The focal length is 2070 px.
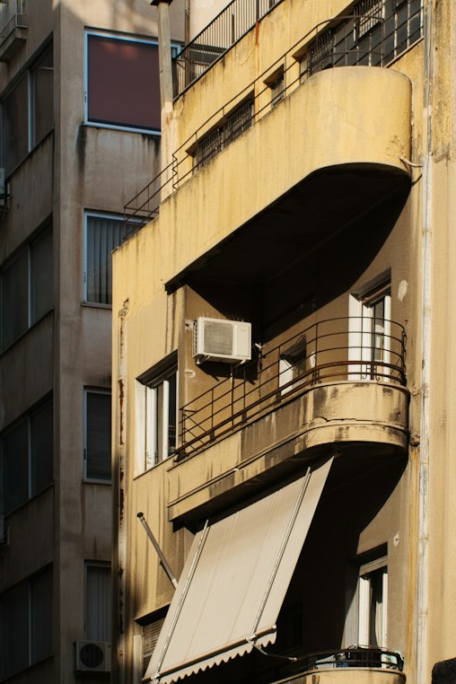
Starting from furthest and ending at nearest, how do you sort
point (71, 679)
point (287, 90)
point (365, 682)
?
point (71, 679) > point (287, 90) > point (365, 682)

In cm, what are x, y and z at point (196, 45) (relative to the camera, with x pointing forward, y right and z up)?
(2978, -46, 428)

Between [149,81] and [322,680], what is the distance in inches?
688

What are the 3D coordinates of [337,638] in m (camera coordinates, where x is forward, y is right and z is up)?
(22.66, 1.19, -3.22)

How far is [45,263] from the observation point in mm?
36538

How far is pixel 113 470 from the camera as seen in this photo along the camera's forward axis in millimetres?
28802

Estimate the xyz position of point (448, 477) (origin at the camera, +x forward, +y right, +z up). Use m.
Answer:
(20.71, 2.20, -1.35)

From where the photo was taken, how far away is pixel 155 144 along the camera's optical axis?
36.2m

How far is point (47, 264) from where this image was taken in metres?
36.4

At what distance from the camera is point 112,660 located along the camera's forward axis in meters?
27.8

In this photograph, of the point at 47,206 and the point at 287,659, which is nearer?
the point at 287,659

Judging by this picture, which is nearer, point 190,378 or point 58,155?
point 190,378

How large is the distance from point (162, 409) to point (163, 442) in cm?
45

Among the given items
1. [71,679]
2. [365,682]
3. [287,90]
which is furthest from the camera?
[71,679]

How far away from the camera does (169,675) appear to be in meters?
23.3

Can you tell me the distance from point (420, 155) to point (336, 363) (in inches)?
95.6

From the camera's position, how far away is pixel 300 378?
74.5 feet

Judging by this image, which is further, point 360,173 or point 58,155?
point 58,155

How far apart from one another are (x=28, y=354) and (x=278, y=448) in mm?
15126

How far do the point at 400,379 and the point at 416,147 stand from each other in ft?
8.00

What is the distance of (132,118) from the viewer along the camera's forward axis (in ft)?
118

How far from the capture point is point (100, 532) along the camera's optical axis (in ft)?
113

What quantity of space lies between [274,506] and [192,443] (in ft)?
11.5
